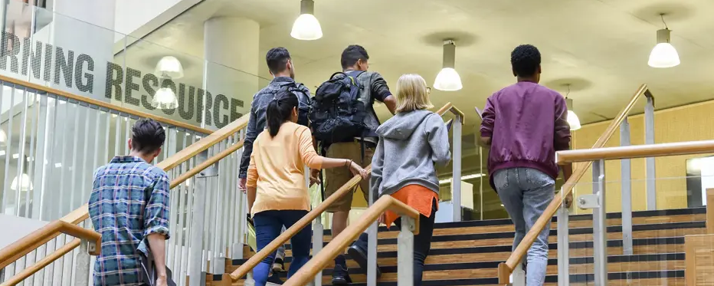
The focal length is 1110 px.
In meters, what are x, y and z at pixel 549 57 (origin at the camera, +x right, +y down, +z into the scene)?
(2.50, -1.10, 14.42)

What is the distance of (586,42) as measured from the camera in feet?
45.0

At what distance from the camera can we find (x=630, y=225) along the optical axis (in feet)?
14.9

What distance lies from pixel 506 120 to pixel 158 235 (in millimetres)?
2043

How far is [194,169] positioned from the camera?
7514 millimetres

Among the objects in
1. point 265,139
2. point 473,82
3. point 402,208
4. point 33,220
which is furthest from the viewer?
point 473,82

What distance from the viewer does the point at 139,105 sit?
9871 millimetres

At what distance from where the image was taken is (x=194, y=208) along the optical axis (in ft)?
25.0

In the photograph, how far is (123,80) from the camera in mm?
9849

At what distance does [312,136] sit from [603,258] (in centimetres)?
260

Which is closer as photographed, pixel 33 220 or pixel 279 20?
pixel 33 220

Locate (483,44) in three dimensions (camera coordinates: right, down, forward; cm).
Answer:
(158, -123, 1390)

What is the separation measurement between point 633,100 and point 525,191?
8.25ft

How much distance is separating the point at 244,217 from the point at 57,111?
6.42ft

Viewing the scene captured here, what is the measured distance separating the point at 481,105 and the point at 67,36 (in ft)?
29.4

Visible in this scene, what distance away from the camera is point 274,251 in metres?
5.95

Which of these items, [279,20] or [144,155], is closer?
[144,155]

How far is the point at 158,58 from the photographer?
10232 millimetres

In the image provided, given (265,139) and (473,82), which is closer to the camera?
(265,139)

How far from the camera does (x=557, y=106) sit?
579 centimetres

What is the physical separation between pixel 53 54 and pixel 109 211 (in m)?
4.94

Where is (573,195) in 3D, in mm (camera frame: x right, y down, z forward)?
(968, 237, 4968)

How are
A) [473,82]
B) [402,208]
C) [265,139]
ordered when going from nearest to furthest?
1. [402,208]
2. [265,139]
3. [473,82]
